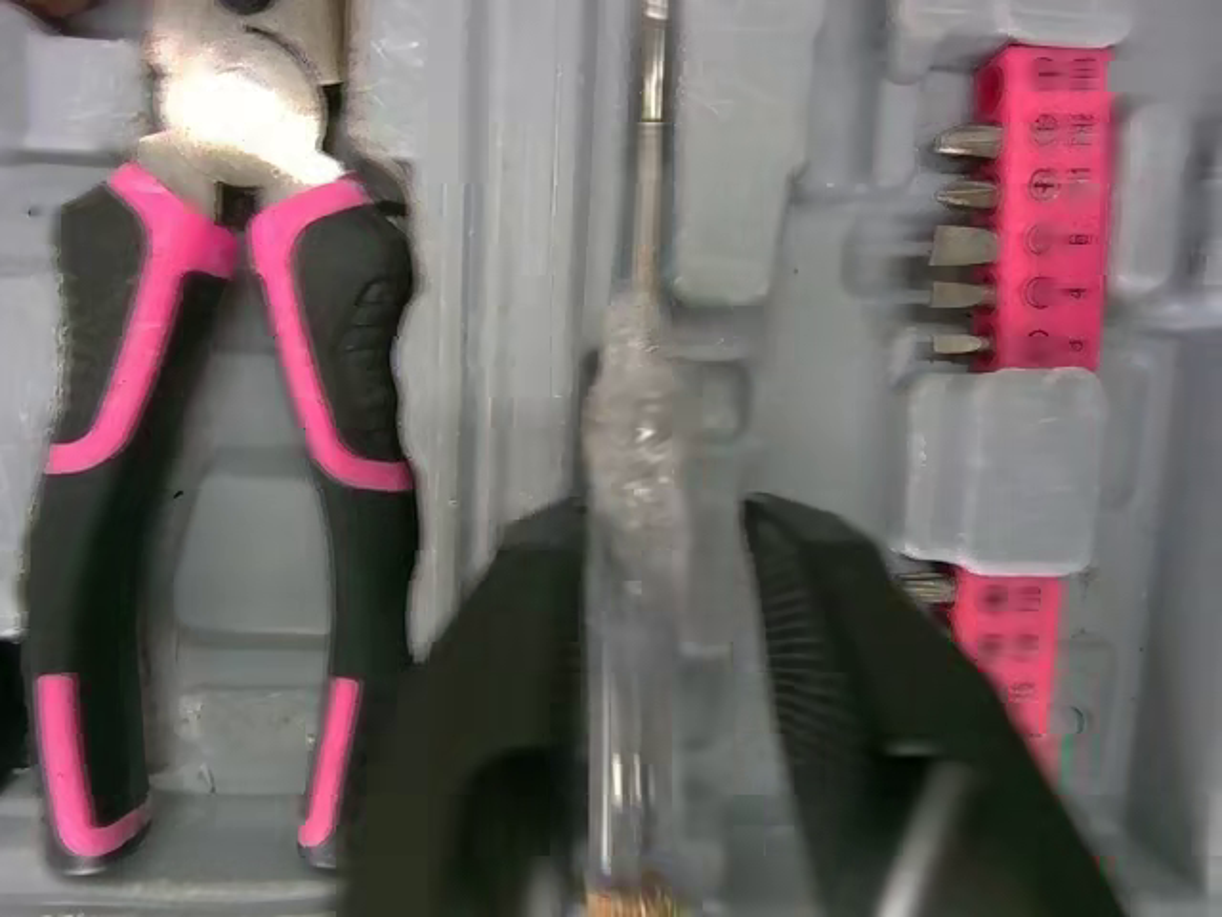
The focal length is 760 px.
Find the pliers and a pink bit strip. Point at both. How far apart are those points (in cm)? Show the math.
Pliers: at (249, 71), depth ≈ 10.5 cm
Pink bit strip: at (184, 243), depth ≈ 10.3 cm
Gap across the image ≈ 2.6 cm
Depth gap = 10.5 - 10.3 = 0.2 cm
Distance = √(gap across the image² + depth gap²) = √(2.6² + 0.2²) = 2.6 cm
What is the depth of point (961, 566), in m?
0.113
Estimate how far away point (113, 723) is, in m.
0.112
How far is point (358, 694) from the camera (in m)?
0.112
